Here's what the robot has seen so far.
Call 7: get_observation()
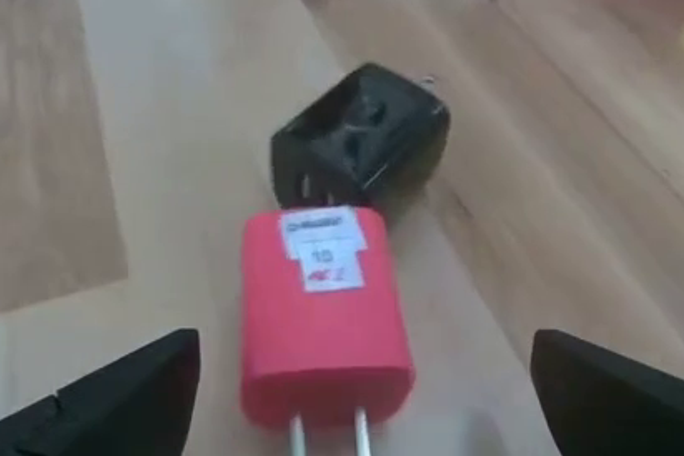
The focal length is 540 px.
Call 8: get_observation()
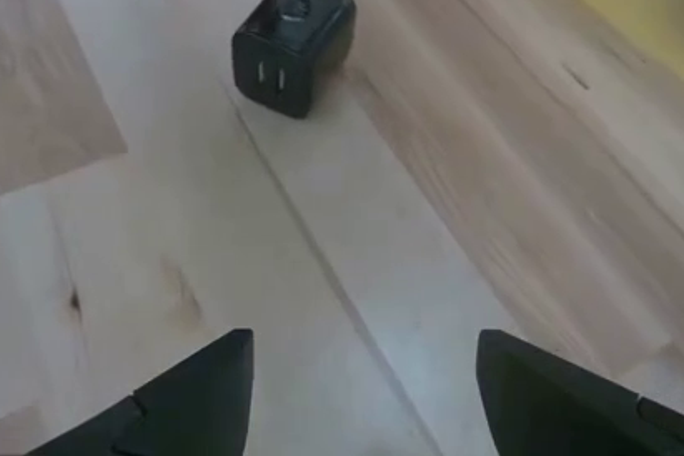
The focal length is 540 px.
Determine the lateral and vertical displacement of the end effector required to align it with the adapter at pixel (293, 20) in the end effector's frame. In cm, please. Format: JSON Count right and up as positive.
{"right_cm": -1.9, "up_cm": 6.6}
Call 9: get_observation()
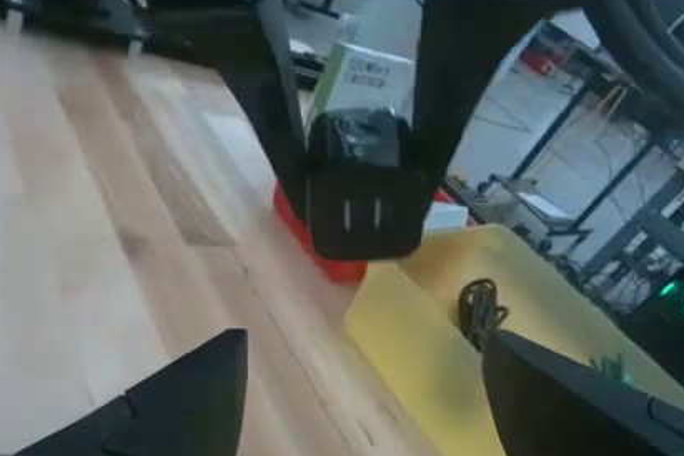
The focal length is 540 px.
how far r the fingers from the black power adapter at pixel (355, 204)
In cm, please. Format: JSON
{"result_cm": 5.2}
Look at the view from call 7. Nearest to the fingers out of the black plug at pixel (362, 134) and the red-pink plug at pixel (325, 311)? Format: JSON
{"result": "red-pink plug"}
